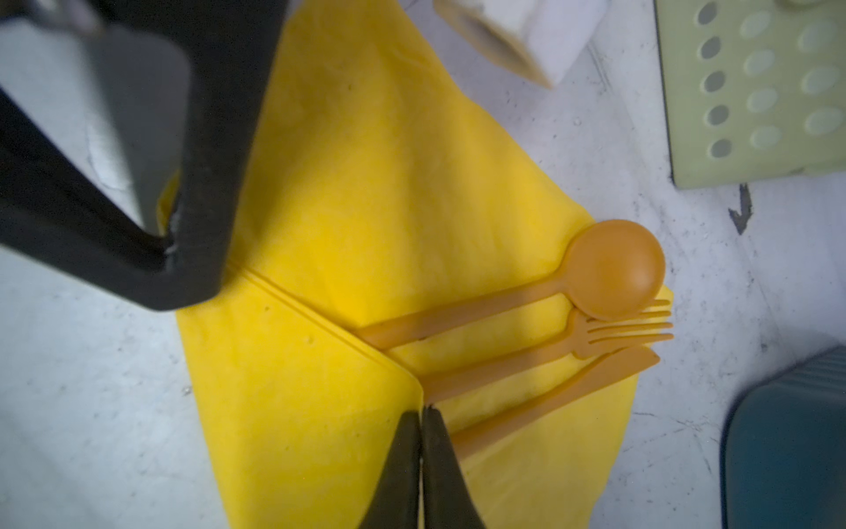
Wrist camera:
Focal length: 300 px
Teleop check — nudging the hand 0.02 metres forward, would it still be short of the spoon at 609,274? yes
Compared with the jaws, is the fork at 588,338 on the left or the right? right
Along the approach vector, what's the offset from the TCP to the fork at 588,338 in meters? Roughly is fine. 0.04 metres
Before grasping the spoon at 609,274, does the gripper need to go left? no
